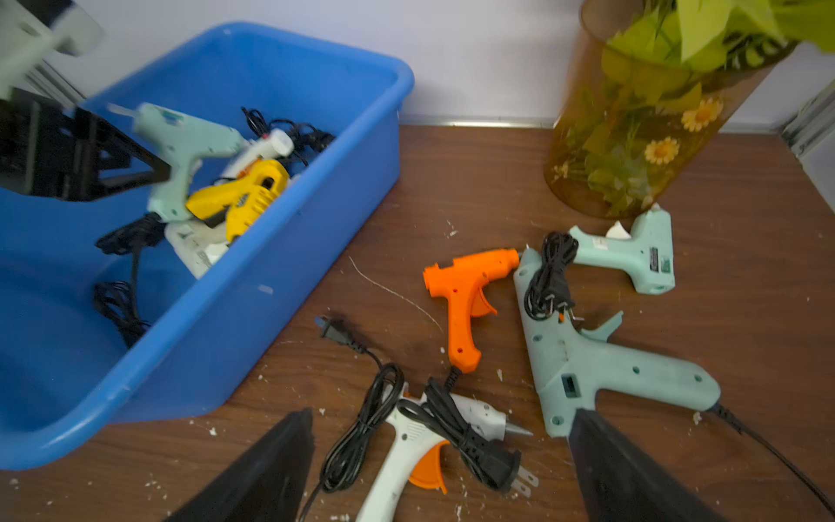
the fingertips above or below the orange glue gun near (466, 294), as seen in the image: below
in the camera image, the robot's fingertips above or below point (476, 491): above
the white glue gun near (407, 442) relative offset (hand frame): left 26mm, down 142mm, forward 91mm
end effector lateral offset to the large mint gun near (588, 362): right 126mm
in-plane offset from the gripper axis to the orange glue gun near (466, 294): right 29mm, down 73mm
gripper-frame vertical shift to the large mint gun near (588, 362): down 93mm
